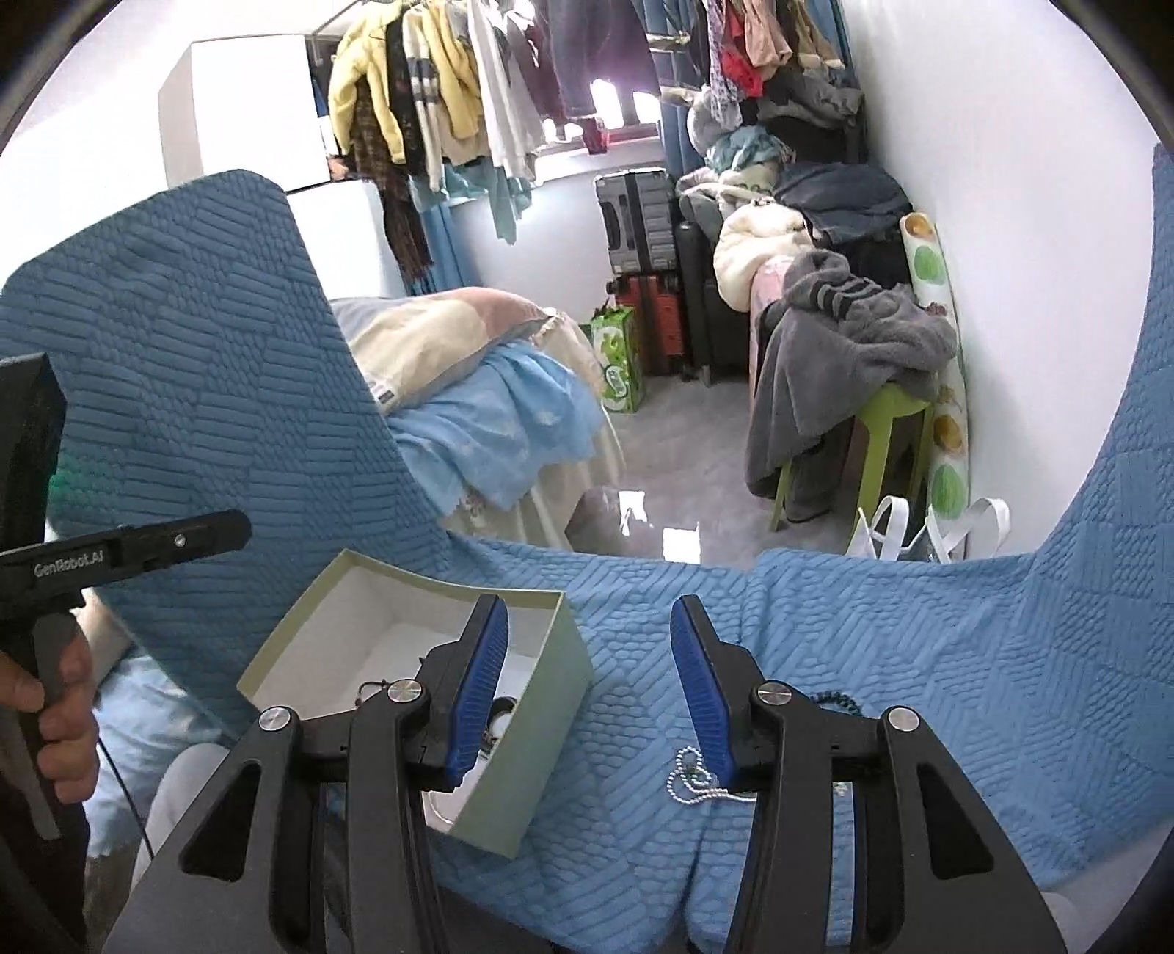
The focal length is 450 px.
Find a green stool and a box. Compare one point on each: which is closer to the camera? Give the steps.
Green stool: at (890, 402), depth ≈ 60.4 cm
Box: at (613, 326), depth ≈ 141.4 cm
Depths: 60.4 < 141.4
Answer: green stool
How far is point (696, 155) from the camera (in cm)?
145.9
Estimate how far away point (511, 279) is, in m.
2.279
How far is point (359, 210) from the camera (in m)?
1.903
